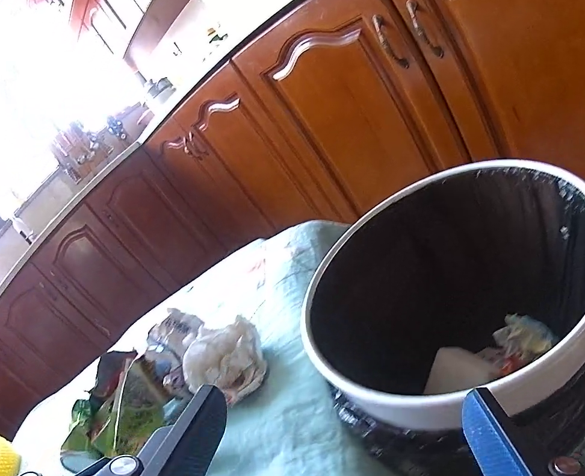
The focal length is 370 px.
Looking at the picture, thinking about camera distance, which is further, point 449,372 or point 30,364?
point 30,364

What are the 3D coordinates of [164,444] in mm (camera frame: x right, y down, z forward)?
(-35, 51, 81)

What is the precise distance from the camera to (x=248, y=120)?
1.006 m

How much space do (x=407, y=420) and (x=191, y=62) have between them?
1693 millimetres

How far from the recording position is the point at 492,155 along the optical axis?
61.5 cm

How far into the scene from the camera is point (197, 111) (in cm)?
112.4

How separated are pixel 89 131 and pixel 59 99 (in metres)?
0.482

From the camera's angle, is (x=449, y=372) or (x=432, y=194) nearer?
(x=449, y=372)

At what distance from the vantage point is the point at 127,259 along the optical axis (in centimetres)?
155.1

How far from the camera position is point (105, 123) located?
71.37 inches

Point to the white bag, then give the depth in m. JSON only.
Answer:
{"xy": [225, 360], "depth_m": 0.248}

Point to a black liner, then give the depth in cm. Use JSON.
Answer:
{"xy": [424, 454], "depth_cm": 15.0}

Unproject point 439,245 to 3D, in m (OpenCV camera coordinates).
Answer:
(0.122, 0.004, 0.293)

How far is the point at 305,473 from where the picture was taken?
0.545 ft

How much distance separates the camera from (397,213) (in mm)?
295

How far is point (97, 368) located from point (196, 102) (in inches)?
37.05

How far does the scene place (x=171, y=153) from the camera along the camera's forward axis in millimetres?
1446

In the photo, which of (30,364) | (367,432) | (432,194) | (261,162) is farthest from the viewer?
(30,364)

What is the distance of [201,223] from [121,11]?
1.141 metres
